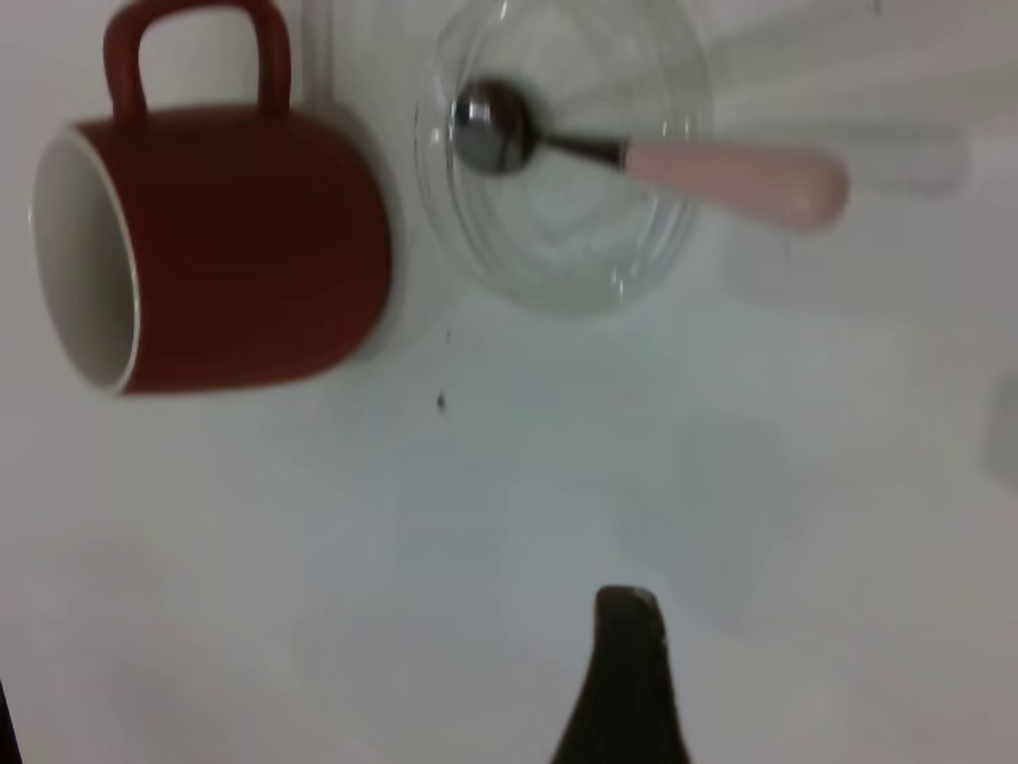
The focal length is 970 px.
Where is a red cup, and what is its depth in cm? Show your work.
Pixel: (240, 247)
Opposite edges: (30, 211), (374, 173)
Apparent size = √((374 − 30)² + (211 − 173)²) = 346 px
Actual size ≈ 10.8 cm
Distance = focal length × actual size / apparent size = 970 × 10.8 / 346 = 30.3 cm
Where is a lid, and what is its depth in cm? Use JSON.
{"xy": [557, 263], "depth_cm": 26.8}
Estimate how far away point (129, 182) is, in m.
0.261
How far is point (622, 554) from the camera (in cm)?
27.2
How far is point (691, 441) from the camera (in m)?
0.247
